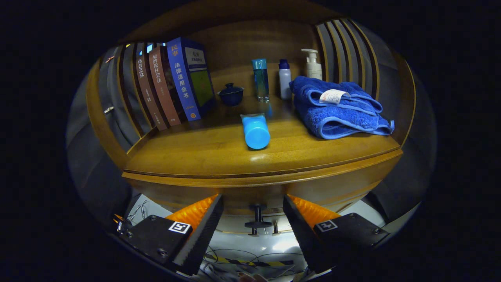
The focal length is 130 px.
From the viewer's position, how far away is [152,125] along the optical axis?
25.4 cm

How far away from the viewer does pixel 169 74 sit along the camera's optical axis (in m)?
0.205

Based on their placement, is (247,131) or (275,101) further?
(275,101)

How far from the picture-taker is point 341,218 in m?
0.061

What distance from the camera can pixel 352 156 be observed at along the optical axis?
0.403ft

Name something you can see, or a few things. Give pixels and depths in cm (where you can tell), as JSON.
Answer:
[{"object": "blue tube", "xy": [255, 130], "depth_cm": 14.4}, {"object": "small dark lidded cup", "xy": [231, 95], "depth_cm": 28.9}, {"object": "pump bottle", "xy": [313, 64], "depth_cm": 24.4}, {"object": "white bottle", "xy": [284, 80], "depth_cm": 28.2}, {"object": "tall blue bottle", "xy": [260, 80], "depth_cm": 28.8}, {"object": "dark knob handle", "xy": [258, 219]}]

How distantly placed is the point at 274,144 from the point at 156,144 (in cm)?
23.6

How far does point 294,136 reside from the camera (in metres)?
0.174

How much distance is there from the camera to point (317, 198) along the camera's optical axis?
0.140m

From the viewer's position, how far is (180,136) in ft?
0.725

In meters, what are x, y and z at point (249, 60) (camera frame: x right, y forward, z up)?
(-0.012, 0.318, 0.313)

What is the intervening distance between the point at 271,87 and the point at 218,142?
30.9cm

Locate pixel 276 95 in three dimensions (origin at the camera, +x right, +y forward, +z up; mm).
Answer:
(75, 365, 180)

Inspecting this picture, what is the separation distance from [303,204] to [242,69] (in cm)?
42.7

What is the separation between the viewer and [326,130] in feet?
0.500

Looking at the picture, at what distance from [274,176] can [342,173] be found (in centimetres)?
7.4

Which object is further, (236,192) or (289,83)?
(289,83)

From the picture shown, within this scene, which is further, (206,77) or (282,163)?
(206,77)
